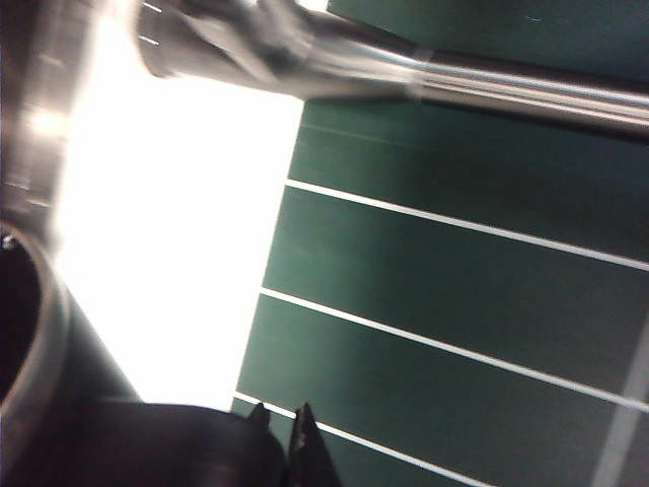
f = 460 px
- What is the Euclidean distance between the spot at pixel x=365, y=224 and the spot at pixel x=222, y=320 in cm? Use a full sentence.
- The distance of the spot at pixel x=365, y=224 from the spot at pixel x=222, y=320 is about 12cm.
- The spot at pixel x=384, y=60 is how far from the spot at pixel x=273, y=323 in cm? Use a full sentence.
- Measured in 3D, the distance from the spot at pixel x=273, y=323 to the spot at pixel x=384, y=60 is 19cm.
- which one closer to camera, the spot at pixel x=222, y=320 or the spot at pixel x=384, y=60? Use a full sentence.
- Comparing the spot at pixel x=222, y=320 with the spot at pixel x=384, y=60, the nearer to the camera is the spot at pixel x=384, y=60.
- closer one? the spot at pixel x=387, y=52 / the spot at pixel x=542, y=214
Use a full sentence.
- Of the spot at pixel x=387, y=52 and the spot at pixel x=542, y=214, the shallower in depth is the spot at pixel x=387, y=52.
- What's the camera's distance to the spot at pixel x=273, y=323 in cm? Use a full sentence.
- Measured from the camera, the spot at pixel x=273, y=323 is 31cm away.
